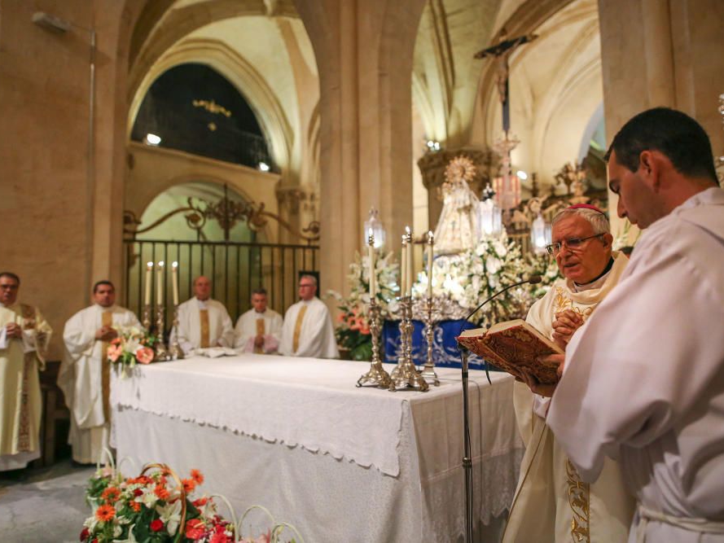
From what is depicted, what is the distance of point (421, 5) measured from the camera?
8397 mm

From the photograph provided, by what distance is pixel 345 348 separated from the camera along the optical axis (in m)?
6.56

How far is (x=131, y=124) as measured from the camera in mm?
13726

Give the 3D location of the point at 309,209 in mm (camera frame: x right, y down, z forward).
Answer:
(-1704, -2000, 16772)

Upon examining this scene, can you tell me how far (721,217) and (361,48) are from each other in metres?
7.81

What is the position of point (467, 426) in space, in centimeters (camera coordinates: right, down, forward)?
(45, 65, 217)

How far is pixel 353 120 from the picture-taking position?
26.4 feet

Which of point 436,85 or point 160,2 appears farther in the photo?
point 436,85

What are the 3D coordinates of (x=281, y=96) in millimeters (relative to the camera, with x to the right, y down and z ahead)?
(-2541, -5532, 16414)

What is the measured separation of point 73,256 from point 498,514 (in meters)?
5.83

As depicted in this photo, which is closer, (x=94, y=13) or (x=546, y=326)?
(x=546, y=326)

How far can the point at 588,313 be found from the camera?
212cm

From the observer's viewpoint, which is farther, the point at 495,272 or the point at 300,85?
the point at 300,85

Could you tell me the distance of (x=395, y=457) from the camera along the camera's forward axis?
2386 millimetres

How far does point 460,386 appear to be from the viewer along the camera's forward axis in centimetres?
283

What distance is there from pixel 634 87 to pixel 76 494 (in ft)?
22.0

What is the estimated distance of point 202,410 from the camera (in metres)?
3.62

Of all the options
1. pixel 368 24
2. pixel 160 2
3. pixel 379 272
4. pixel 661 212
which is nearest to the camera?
pixel 661 212

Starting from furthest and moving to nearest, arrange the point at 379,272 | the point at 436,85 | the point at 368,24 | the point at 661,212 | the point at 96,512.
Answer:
the point at 436,85
the point at 368,24
the point at 379,272
the point at 96,512
the point at 661,212

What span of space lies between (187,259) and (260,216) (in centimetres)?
641

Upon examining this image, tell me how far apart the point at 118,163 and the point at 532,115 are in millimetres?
15274

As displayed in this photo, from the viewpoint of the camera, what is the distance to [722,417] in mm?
1079

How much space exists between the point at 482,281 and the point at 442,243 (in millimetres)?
1758
